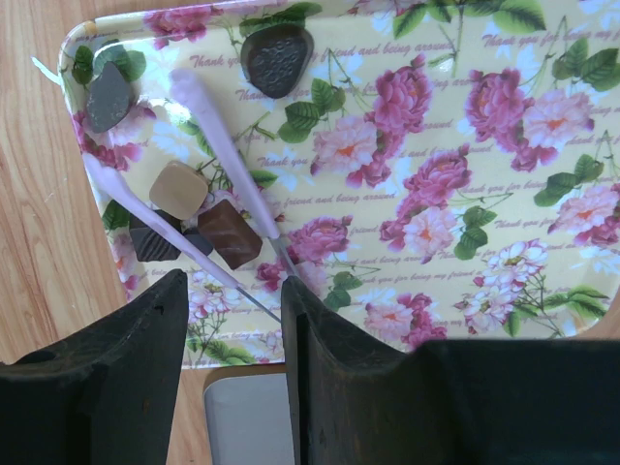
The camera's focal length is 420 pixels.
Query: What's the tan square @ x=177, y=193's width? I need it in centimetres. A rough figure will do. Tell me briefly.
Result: Around 3 cm across.
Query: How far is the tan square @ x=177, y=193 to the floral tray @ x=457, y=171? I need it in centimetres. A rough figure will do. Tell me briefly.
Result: It comes to 15 cm.
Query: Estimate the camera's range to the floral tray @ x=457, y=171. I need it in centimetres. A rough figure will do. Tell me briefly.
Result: Maybe 22 cm.
